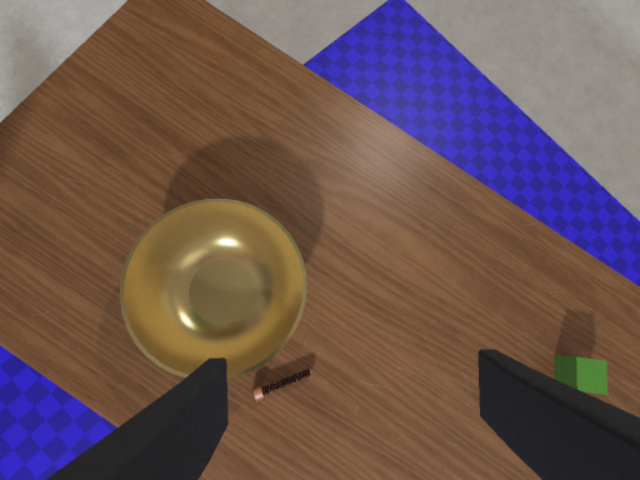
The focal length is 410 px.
> Camera distance of the block near (581, 374)?
The distance from the camera to the block near (581, 374) is 0.360 m.
> how much further is pixel (573, 190) than pixel (65, 233) from the cam
The depth offset of pixel (573, 190) relative to pixel (65, 233) is 0.075 m.
> How far is the bolt near (278, 385) from where the picture was taken?
The bolt near (278, 385) lies at roughly 0.346 m from the camera.
> How far off is pixel (411, 204) from whoever took this picture?
From where the picture was taken, pixel (411, 204) is about 0.409 m away.
> From where this photo was taken, how far away is the bowl near (213, 288)?
The z-distance from the camera to the bowl near (213, 288) is 0.362 m.
